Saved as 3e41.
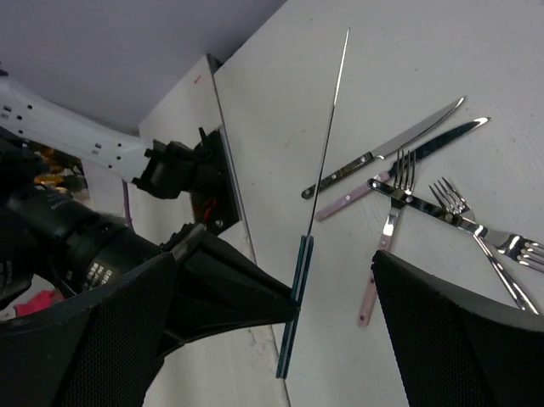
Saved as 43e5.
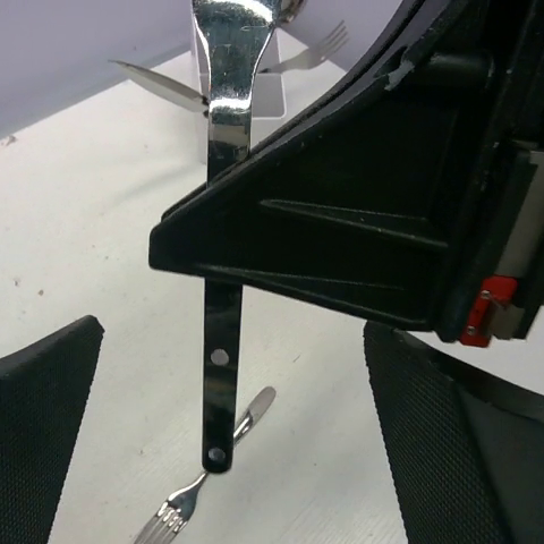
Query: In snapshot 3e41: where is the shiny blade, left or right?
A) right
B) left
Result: A
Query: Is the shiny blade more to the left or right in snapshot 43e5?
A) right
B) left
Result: B
